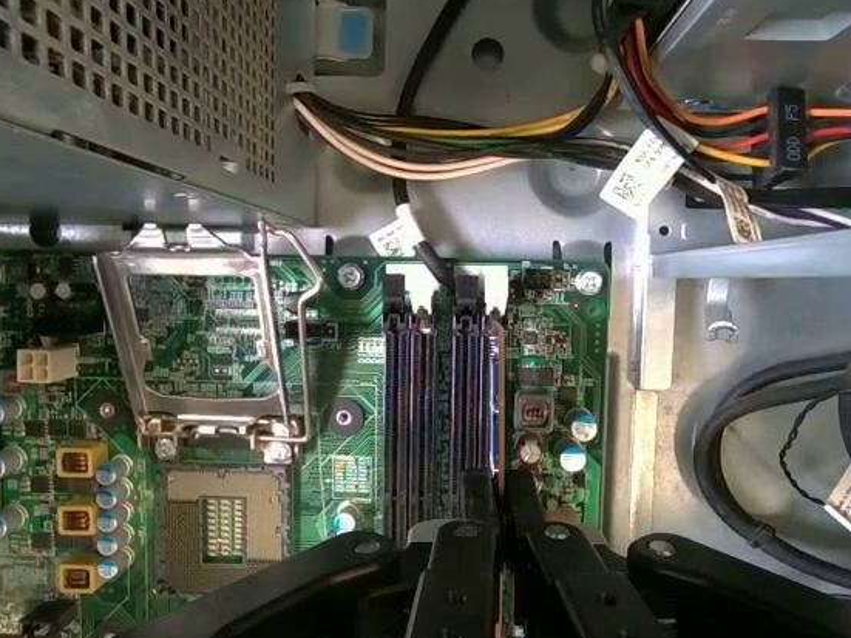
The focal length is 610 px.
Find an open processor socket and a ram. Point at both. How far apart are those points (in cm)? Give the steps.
Open processor socket: at (216, 521), depth ≈ 19.2 cm
Ram: at (498, 407), depth ≈ 17.6 cm
Offset across the image ≈ 9.6 cm
Depth offset = 19.2 − 17.6 = 1.6 cm
Distance = √(offset across the image² + depth offset²) = √(9.6² + 1.6²) = 9.7 cm
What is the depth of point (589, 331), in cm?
18.7
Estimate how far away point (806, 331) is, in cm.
19.8
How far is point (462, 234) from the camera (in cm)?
19.5
